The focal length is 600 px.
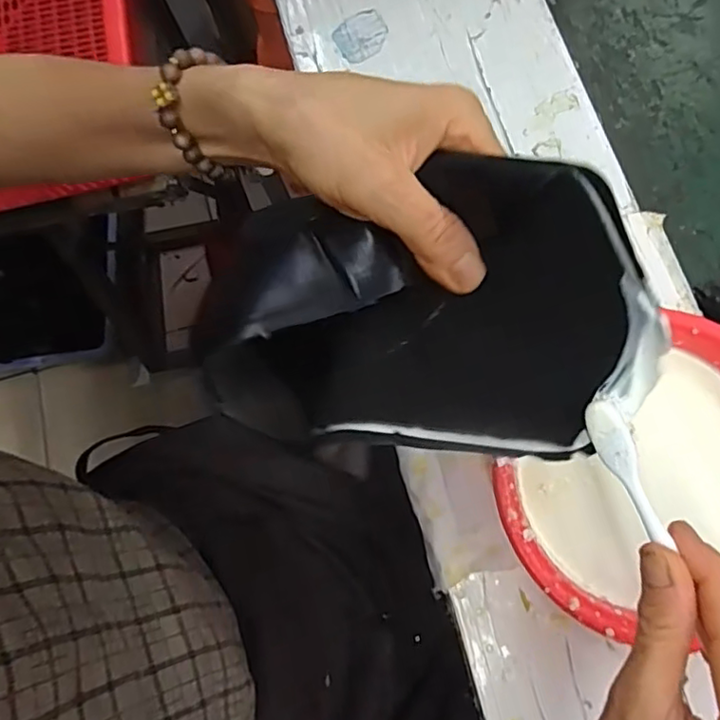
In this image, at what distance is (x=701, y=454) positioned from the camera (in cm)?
38.0

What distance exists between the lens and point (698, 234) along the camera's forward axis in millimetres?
475

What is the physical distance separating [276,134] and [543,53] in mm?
355

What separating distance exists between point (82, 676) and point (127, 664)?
1.29 inches

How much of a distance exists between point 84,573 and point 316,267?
6.19 inches

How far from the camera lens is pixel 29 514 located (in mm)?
263

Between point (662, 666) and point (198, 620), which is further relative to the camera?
point (198, 620)

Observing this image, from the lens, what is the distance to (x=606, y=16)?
0.536 m

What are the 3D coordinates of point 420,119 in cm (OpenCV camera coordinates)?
(2.6, -9.8, 23.5)

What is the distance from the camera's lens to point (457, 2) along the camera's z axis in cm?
51.2

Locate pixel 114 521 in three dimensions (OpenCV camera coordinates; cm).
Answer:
(-11.2, 7.4, 31.8)

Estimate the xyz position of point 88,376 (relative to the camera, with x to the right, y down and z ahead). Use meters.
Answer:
(-0.513, 0.021, 1.289)

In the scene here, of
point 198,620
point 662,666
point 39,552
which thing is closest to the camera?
point 662,666

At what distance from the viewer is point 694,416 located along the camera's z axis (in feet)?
1.252

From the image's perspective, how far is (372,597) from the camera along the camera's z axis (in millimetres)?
478

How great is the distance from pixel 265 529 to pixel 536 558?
194mm

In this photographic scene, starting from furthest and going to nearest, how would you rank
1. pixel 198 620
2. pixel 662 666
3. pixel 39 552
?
pixel 198 620 > pixel 39 552 > pixel 662 666

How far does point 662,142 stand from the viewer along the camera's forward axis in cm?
50.1

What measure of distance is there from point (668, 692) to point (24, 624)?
0.748 ft

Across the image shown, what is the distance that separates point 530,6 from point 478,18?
0.049m

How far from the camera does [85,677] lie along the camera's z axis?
0.820 feet
